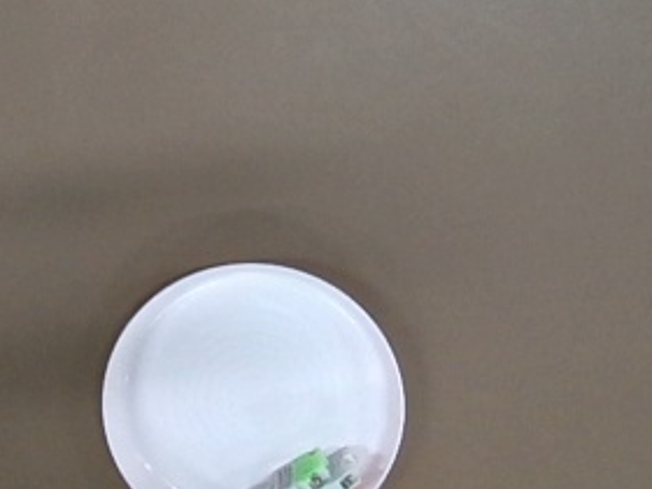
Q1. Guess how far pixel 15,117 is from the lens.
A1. 52.8cm

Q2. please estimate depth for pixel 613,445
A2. 57.7cm

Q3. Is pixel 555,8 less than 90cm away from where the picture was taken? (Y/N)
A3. Y

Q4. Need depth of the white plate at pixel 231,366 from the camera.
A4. 55.9cm

